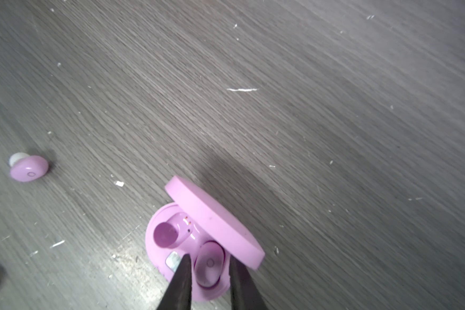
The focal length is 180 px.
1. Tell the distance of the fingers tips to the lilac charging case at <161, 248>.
1.2in
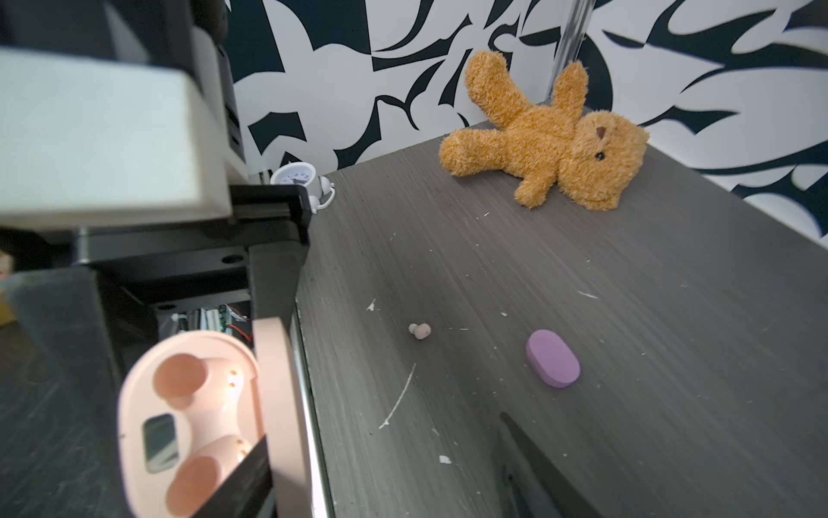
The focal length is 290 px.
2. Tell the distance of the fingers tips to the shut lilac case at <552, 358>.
11.3in
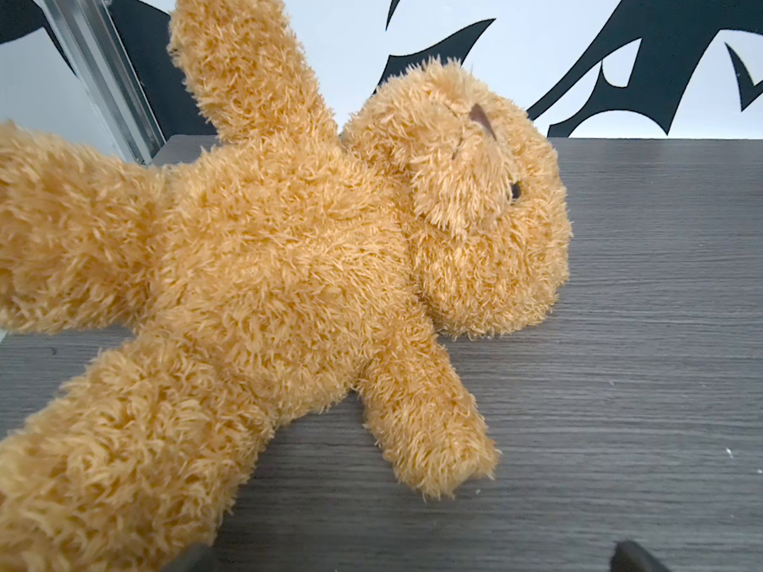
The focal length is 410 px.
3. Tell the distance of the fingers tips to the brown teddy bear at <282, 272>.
4.2in
